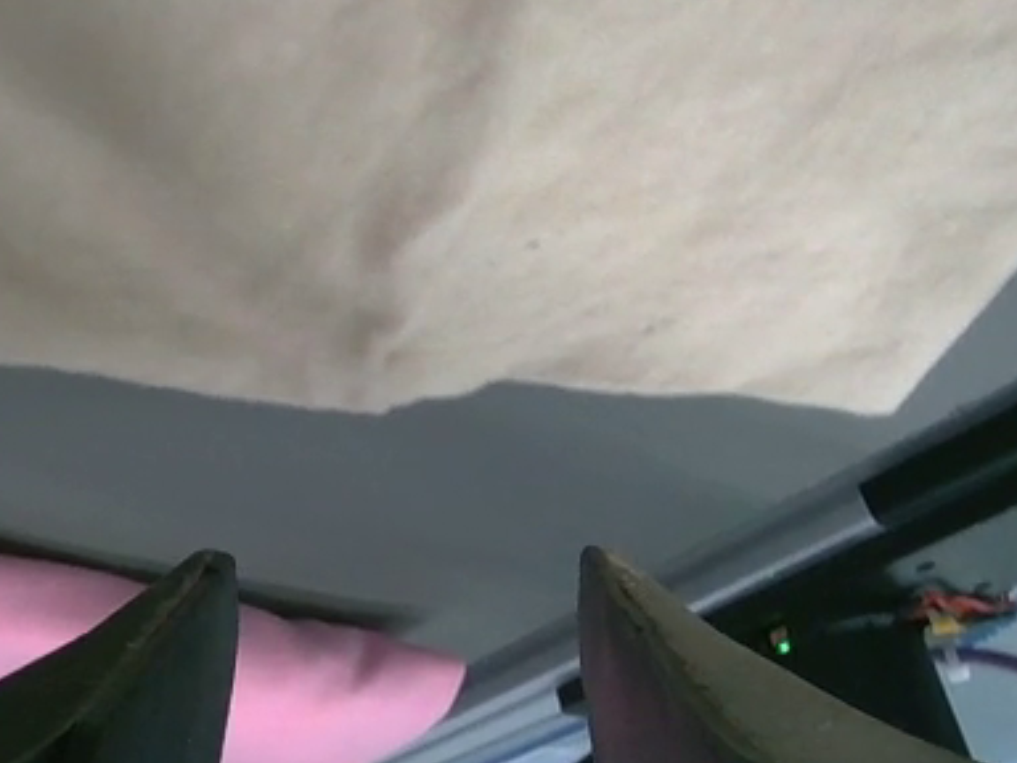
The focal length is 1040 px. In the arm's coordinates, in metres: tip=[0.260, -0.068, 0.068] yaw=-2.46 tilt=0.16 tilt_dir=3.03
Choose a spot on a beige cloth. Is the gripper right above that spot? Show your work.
Beige cloth: at (297, 104)
Where the gripper would land: (373, 320)
Gap right in the image ≈ -0.008 m
Gap up in the image ≈ 0.040 m
Image right, in the arm's axes = (cos(yaw), sin(yaw)) = (cos(-2.46), sin(-2.46)) = (-0.777, -0.630)
Image up, in the arm's axes = (-sin(yaw), cos(yaw)) = (0.630, -0.777)
Move = gap right * image right + gap up * image up = -0.008 * (-0.777, -0.630) + 0.040 * (0.630, -0.777) = (0.031, -0.026) m
Target = tip + move = (0.260, -0.068) + (0.031, -0.026) = (0.291, -0.094) m
Distance to move = sqrt(0.031^2 + (-0.026)^2) = 0.040 m
Lined up (within 0.02 m)? 0.040 >= 0.02, so no
